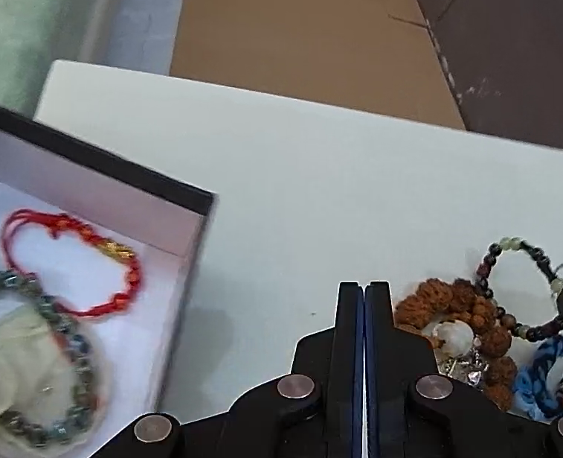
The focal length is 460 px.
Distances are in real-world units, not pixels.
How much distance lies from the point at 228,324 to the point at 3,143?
0.401ft

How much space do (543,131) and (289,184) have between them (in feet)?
2.514

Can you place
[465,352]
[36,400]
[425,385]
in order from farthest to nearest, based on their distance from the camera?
[465,352] > [36,400] > [425,385]

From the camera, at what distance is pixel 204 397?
183mm

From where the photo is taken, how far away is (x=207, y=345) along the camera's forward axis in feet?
0.637

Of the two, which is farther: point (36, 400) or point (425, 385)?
point (36, 400)

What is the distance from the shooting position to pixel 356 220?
0.815 feet

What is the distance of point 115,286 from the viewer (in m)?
0.188

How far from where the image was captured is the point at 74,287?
181mm

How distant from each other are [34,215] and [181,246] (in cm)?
7.0

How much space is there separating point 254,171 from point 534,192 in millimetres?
217

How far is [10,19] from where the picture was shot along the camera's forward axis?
22.9 cm

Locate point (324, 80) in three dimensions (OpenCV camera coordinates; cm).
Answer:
(8.7, -31.3, 93.1)

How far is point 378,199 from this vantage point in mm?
260

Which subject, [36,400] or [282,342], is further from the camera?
[282,342]

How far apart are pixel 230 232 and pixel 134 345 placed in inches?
2.86

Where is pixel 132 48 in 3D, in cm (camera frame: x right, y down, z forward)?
(-29.9, -33.6, 80.6)

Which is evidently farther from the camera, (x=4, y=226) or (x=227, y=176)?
(x=227, y=176)

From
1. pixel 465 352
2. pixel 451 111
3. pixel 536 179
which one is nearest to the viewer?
pixel 465 352

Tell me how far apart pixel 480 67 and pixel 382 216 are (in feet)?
2.940

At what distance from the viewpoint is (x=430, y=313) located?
0.221 m

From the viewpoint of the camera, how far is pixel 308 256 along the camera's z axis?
23.0cm

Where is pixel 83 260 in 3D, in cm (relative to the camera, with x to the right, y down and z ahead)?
(-8.7, 1.5, 18.7)
